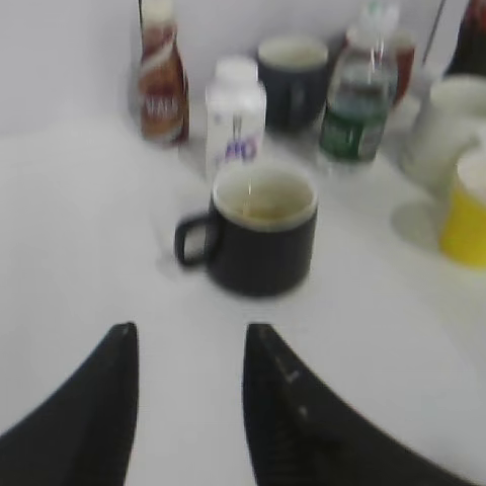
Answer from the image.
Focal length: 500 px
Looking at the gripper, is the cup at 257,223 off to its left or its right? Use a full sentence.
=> Aligning the TCP with the cup at 257,223 requires a shift to the right.
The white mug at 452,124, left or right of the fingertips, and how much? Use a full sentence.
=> The left/right gap between the gripper fingers and the white mug at 452,124 measures 0.245 meters right.
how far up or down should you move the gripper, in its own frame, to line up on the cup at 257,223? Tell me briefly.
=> Move 0.051 meters down.
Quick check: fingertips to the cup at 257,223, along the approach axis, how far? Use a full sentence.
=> Along the tool axis, the cup at 257,223 sits beyond the tool tip by 0.237 meters.
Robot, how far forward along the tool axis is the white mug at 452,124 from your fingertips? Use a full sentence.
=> Looking down the gripper's axis, the fingertips are behind the white mug at 452,124 by 0.364 meters.
